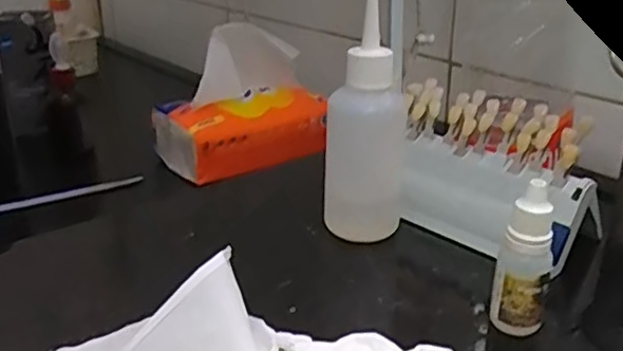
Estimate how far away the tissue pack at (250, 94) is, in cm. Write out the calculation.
Edge pixels: (151, 111), (327, 111)
Actual size ≈ 18.2 cm
Size in pixels = 327 − 151 = 176 px
Focal length ≈ 660 px
Distance from the camera = focal length × actual size ÷ size in pixels = 660 × 18.2 ÷ 176 = 68.2 cm
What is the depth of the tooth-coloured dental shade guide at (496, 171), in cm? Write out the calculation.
Edge pixels: (403, 185), (597, 185)
Actual size ≈ 11.9 cm
Size in pixels = 597 − 403 = 194 px
Distance from the camera = focal length × actual size ÷ size in pixels = 660 × 11.9 ÷ 194 = 40.5 cm
